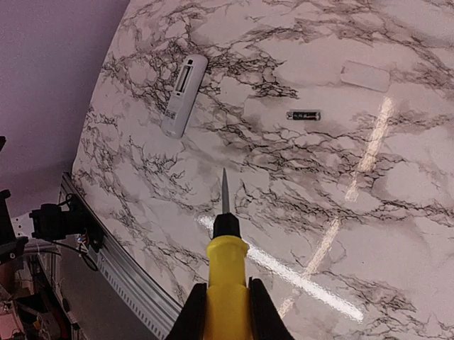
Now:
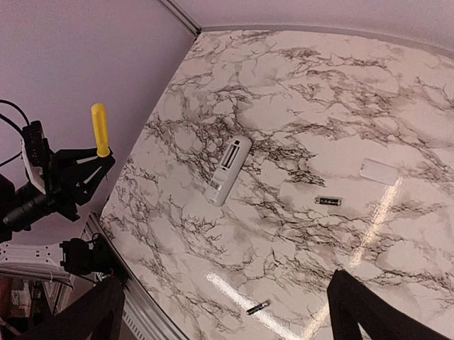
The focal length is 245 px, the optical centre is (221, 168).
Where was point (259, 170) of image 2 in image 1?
[218, 89]
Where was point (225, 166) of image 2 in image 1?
[180, 90]
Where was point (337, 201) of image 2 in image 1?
[315, 114]
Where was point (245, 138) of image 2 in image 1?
[199, 56]
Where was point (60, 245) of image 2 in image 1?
[30, 215]
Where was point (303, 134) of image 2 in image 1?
[267, 41]
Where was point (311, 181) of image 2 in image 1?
[280, 94]
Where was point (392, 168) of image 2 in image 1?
[382, 70]
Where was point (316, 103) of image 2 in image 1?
[279, 5]
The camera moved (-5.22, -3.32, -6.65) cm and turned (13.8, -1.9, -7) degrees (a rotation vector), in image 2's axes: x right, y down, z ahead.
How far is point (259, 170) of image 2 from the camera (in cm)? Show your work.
In image 1: (218, 89)
Lens distortion: small
Corrected for the turn = (218, 89) rotated by (-13.8, 1.9, 7) degrees = (232, 151)
Shift in x = 232 − 259 = -27 px
Pixels from centre = 232 − 221 = 11 px
Depth = (focal length × move right − pixels from centre × move ahead) ÷ shift = (245 × (-5.22) − 11 × (-6.65)) ÷ (-27) = (-1278.9 − (-73.15)) ÷ (-27) = -1205.75 ÷ (-27) = 44.7 cm
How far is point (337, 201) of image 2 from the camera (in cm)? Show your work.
In image 1: (315, 114)
Lens distortion: too large to triangulate
Depth ≈ 34.0 cm
